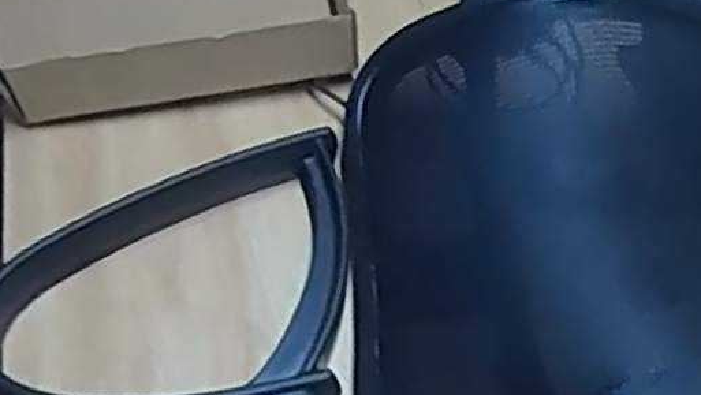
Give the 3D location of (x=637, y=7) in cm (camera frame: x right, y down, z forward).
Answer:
(24.6, -16.3, 79.9)

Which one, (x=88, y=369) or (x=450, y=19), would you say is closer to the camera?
(x=88, y=369)

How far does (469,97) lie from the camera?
84.1cm

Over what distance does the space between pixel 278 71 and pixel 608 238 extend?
34.8 cm

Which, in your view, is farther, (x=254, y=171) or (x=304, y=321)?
(x=254, y=171)

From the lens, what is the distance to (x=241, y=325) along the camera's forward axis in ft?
2.487

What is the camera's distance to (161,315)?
77.3 cm

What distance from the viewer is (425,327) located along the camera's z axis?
2.330 ft

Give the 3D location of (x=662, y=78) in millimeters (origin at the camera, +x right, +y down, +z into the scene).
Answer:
(275, -105, 823)

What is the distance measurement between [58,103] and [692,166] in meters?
0.561

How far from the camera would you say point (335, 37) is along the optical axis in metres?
0.877

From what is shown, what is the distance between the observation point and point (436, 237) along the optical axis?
752 mm

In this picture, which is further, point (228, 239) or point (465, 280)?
point (228, 239)

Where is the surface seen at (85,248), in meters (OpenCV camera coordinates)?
(-0.211, 0.040, 0.792)

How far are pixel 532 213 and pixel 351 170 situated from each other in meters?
0.158

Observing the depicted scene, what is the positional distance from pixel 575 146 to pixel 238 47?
0.313 meters

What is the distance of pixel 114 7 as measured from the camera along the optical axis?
1.038 metres

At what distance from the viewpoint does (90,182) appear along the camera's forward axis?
0.948m

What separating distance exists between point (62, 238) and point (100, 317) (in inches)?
2.70

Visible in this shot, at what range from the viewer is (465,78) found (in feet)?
2.744

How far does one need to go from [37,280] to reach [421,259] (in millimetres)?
302
